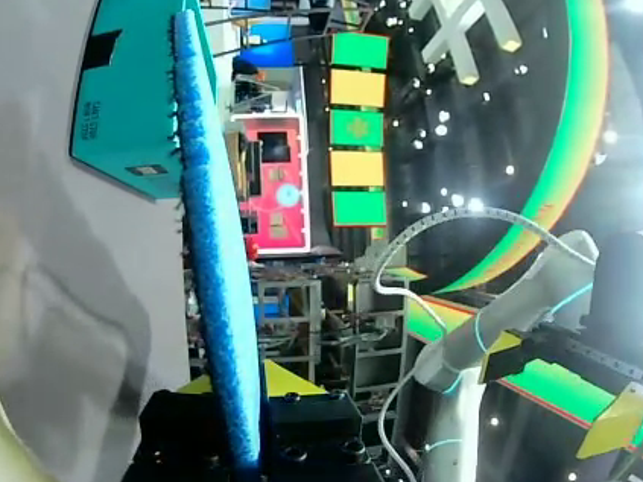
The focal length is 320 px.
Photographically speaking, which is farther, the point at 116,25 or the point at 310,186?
the point at 310,186

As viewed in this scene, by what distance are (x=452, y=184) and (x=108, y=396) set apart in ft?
20.204

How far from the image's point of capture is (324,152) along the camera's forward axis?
6.779 meters

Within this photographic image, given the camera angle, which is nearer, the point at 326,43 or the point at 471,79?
the point at 471,79

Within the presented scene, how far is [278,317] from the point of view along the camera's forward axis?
7.907 ft

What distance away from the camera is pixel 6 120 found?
0.167m

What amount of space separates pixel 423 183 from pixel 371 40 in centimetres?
350.3

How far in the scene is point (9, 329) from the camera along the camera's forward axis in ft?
0.575

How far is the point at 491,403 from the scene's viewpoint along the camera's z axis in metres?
4.190

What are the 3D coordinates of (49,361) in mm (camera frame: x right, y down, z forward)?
(-280, 130, 231)

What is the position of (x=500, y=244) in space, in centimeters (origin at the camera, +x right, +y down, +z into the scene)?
(297.3, 3.9, 470.8)

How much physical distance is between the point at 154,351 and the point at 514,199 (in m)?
5.216

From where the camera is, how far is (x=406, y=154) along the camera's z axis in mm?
6778

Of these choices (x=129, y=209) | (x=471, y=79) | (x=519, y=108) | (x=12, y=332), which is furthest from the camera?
(x=471, y=79)

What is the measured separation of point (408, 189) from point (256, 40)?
174.13 inches

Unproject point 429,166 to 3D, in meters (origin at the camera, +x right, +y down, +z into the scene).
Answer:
(2.243, -1.499, 6.225)

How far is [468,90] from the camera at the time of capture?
5008mm

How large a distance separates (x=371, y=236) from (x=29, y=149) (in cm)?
698.5

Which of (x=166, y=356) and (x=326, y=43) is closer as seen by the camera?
(x=166, y=356)

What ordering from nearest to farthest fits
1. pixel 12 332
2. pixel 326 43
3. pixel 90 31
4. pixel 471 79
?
1. pixel 12 332
2. pixel 90 31
3. pixel 471 79
4. pixel 326 43

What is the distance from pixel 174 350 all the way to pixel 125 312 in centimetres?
33.2

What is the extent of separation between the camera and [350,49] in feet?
20.784

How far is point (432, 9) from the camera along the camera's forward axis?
5208 millimetres
